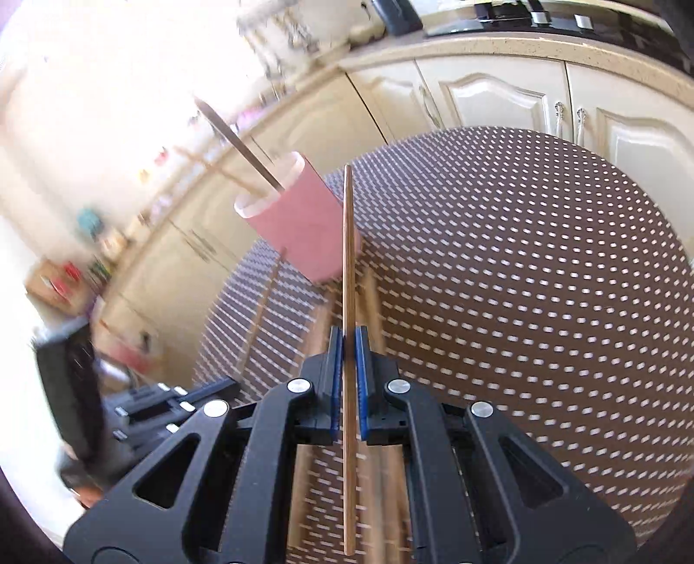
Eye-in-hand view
<question>Could you check which is nearer to the camera, the surface at (253, 248) or the surface at (198, 73)?</question>
<answer>surface at (253, 248)</answer>
<question>Which is the more distant of the surface at (261, 50) and the surface at (446, 117)?</question>
<answer>surface at (261, 50)</answer>
<question>Tell me if the surface at (178, 89) is nearer to the camera than 67 centimetres. (Y/N)</question>
<answer>N.</answer>
<question>So how far away from us is the surface at (427, 242) in this picture, in cm?</question>
<answer>23.1</answer>
<question>The surface at (534, 271) is less than 8.3 centimetres from camera, true? (Y/N)</question>
<answer>N.</answer>
<question>Quick check: how far is the surface at (178, 89) from the surface at (534, 271), in cm?</question>
<answer>167.8</answer>
<question>The surface at (427, 242) from the surface at (253, 248), distance, in cm?</question>
<answer>26.8</answer>
